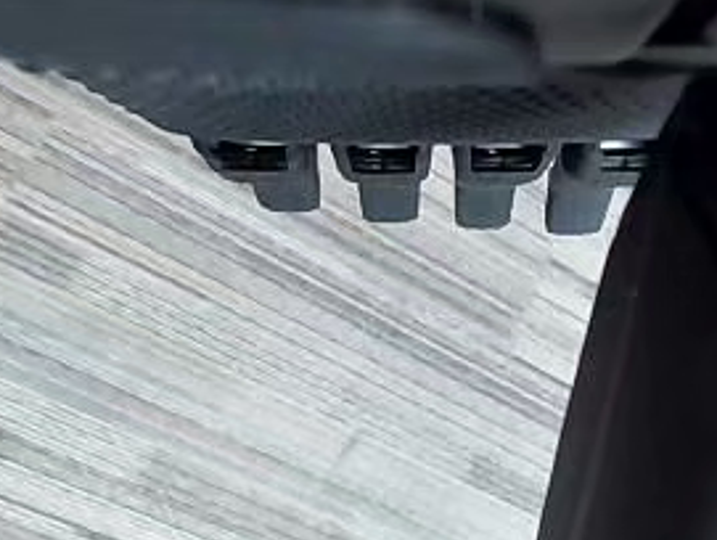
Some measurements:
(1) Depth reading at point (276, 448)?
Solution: Somewhere near 23.6 inches.
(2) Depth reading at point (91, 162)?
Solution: Somewhere near 22.8 inches.
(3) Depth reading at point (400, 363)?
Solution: Somewhere near 24.4 inches.
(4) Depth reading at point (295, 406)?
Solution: Somewhere near 23.7 inches.
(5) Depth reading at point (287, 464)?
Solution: Somewhere near 23.6 inches.
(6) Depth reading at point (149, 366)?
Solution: Somewhere near 22.9 inches.
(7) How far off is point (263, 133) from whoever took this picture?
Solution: Point (263, 133) sits about 3.5 inches away.
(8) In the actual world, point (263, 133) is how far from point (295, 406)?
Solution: They're about 20.8 inches apart.
